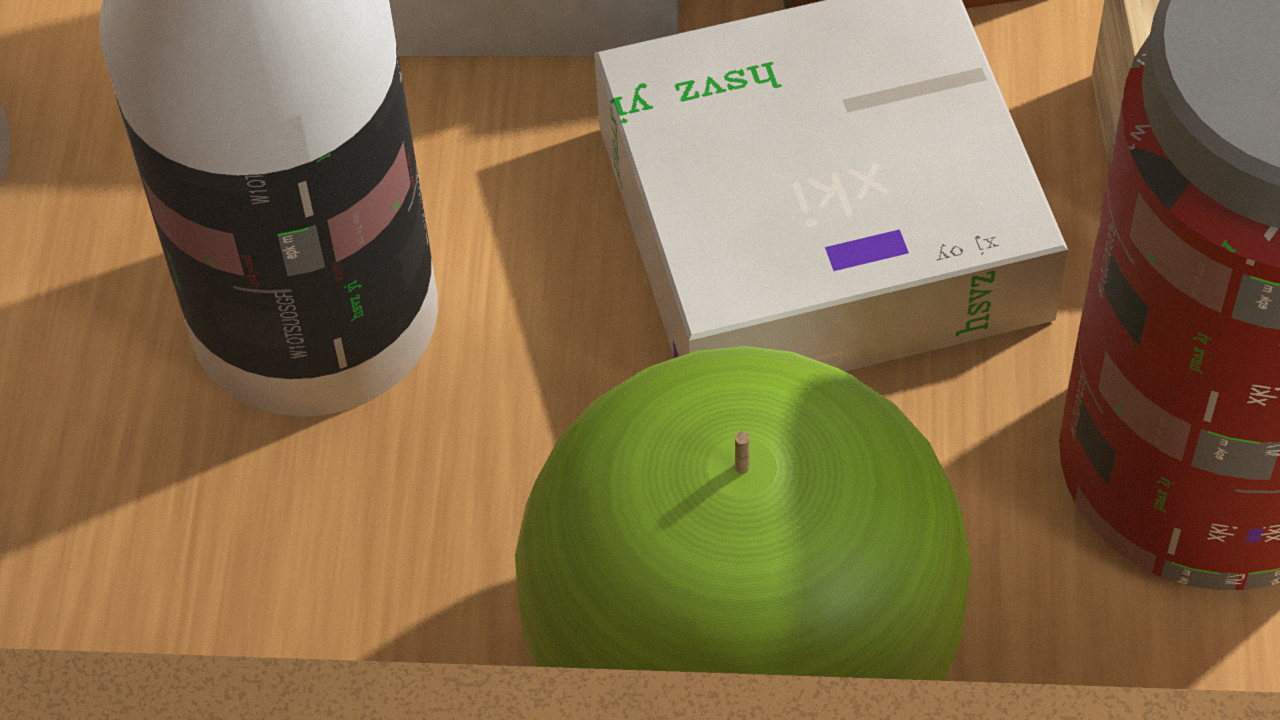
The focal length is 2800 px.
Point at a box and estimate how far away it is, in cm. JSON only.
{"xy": [829, 183], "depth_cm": 58.0}
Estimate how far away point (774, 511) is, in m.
0.48
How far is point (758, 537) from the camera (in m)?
0.48
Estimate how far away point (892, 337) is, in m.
0.58
